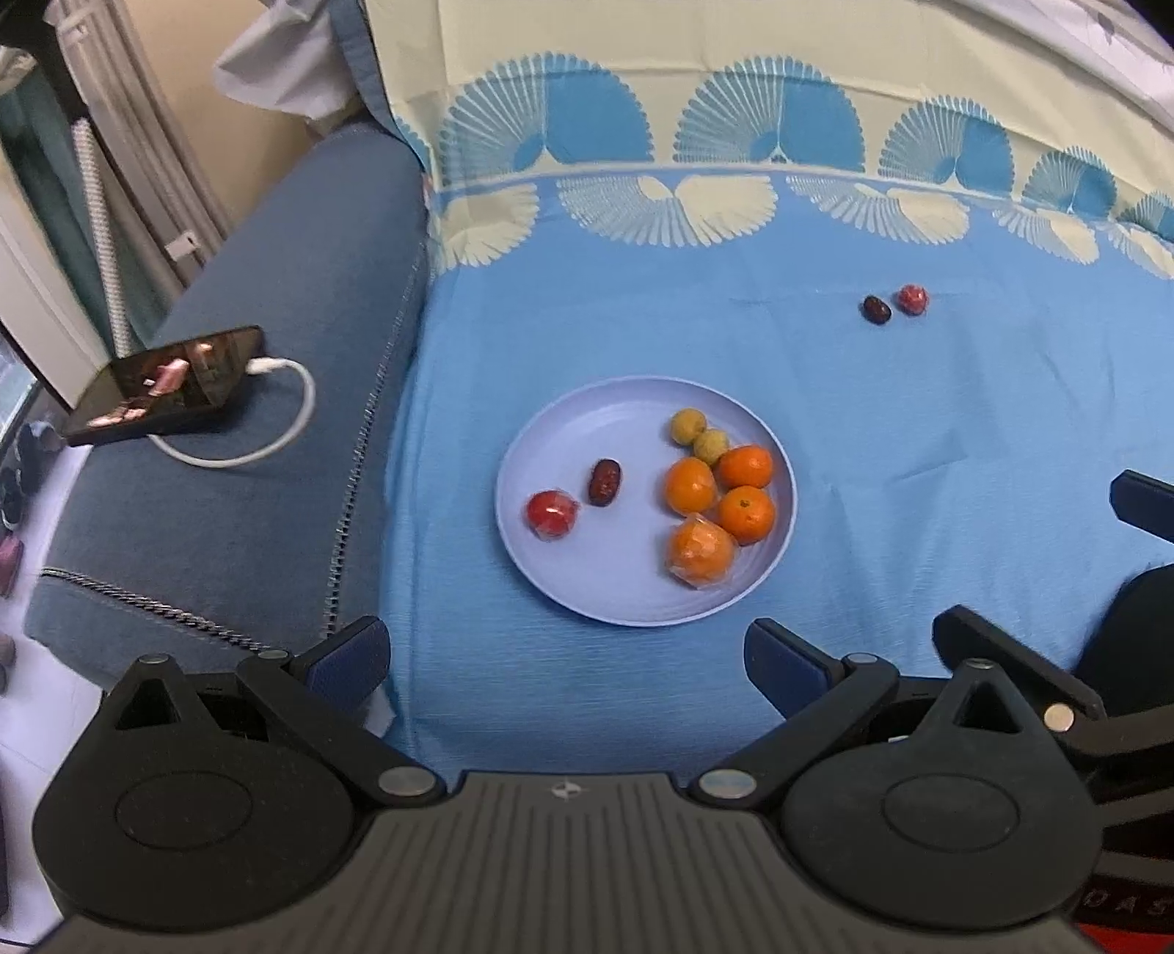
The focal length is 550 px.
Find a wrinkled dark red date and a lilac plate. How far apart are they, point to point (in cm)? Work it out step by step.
Wrinkled dark red date: pixel (605, 478), depth ≈ 37.2 cm
Lilac plate: pixel (605, 571), depth ≈ 35.0 cm
Offset across the image ≈ 6.0 cm
Depth offset = 37.2 - 35.0 = 2.2 cm
Distance = √(offset across the image² + depth offset²) = √(6.0² + 2.2²) = 6.4 cm
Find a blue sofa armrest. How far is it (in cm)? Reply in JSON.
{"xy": [205, 568], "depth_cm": 23.4}
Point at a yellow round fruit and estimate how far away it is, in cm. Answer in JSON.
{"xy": [687, 425], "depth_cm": 38.7}
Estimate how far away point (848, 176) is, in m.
0.599
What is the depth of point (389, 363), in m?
0.459
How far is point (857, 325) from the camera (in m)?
0.457
